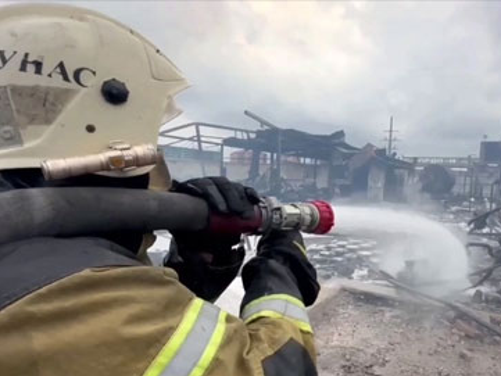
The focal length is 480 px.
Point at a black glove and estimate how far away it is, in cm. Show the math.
Position in the image: (206, 247)
Endpoints: (197, 294), (225, 178)
Size in pixels = √((225 - 197)² + (294 - 178)²) = 119 px
Actual size ≈ 22.5 cm
Depth = focal length × actual size / size in pixels = 480 × 22.5 / 119 = 90.8 cm
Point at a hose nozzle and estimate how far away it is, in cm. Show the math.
Position in the image: (279, 218)
Endpoints: (210, 224), (333, 214)
Size in pixels = √((333 - 210)² + (224 - 214)²) = 123 px
Actual size ≈ 23.9 cm
Depth = focal length × actual size / size in pixels = 480 × 23.9 / 123 = 93.3 cm
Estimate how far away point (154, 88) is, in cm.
77.2
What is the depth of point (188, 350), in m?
0.523
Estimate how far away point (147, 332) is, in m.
0.511
